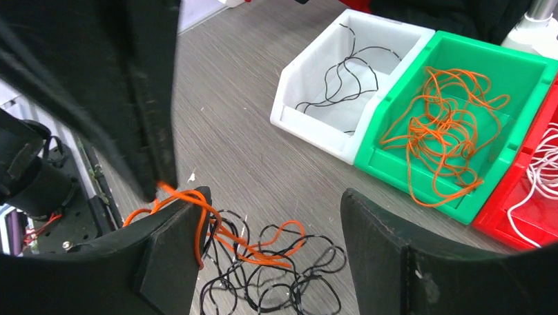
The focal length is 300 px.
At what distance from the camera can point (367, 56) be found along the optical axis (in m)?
0.42

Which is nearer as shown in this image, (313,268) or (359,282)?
(359,282)

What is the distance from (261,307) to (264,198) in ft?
0.38

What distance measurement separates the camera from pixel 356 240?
0.12m

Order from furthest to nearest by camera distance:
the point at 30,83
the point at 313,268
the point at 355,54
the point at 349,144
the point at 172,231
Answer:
1. the point at 355,54
2. the point at 349,144
3. the point at 313,268
4. the point at 172,231
5. the point at 30,83

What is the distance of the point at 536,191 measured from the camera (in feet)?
0.95

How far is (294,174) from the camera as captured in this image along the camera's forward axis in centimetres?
36.2

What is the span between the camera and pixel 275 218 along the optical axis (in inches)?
13.20

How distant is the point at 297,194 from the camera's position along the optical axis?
34.6 centimetres

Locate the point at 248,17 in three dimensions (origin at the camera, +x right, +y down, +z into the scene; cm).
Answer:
(-6.0, -27.3, 58.0)

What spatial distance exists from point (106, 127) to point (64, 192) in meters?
0.38

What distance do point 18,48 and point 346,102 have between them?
1.231ft

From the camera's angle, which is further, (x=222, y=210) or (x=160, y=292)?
(x=222, y=210)

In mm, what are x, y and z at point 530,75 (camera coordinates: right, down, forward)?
(255, -84, 300)

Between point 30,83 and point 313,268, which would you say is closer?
point 30,83

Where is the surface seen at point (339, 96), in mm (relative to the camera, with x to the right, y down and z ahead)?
(83, -84, 411)

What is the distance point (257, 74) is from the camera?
1.572 feet

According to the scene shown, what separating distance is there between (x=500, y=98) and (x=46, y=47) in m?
0.41

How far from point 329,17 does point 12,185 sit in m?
0.51

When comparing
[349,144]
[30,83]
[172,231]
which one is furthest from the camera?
[349,144]

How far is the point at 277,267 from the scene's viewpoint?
11.96 inches

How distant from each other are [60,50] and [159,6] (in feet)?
0.08

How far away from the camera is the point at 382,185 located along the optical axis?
1.091 feet
